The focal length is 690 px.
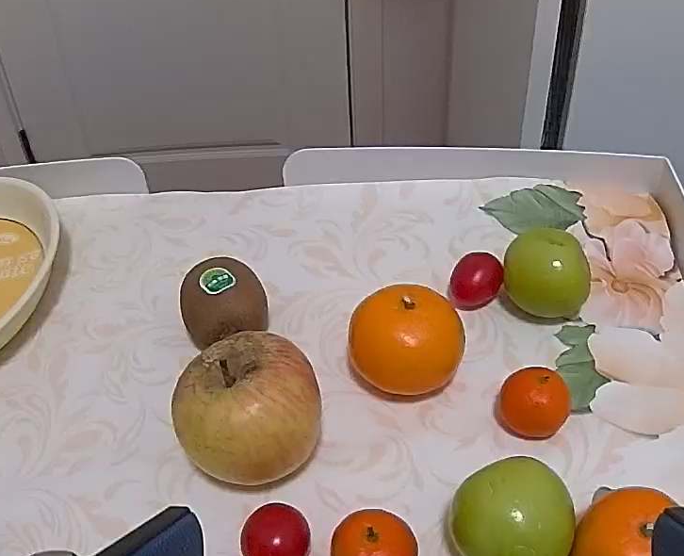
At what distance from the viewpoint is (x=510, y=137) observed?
2.002ft

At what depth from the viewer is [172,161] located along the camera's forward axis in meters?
1.56

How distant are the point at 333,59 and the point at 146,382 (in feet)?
3.60

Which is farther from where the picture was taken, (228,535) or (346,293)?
(346,293)

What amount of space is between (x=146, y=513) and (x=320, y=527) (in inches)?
3.51

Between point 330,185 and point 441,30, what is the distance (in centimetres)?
93.2

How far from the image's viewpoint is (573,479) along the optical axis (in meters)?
0.33

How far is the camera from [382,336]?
1.153ft

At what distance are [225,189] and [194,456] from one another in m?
1.34

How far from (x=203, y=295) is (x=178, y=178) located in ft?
4.13

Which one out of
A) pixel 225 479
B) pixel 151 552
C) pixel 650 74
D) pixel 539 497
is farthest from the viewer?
pixel 650 74

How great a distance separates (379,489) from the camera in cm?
33.3

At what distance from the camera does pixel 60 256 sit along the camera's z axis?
0.47m

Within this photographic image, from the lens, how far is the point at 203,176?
1.58 m

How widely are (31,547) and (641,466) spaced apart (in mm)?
317

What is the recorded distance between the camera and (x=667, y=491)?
0.32m

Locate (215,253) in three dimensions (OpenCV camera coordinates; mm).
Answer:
(-84, -17, 463)

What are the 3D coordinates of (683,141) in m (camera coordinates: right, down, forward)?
(0.284, -0.121, 0.537)

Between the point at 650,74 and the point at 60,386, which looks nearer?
the point at 60,386

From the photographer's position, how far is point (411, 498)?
1.077 feet

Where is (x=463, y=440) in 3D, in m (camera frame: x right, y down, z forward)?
(0.061, 0.083, 0.349)

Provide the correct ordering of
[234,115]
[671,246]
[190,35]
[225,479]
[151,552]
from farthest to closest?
1. [234,115]
2. [190,35]
3. [671,246]
4. [225,479]
5. [151,552]

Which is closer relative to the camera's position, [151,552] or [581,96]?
[151,552]
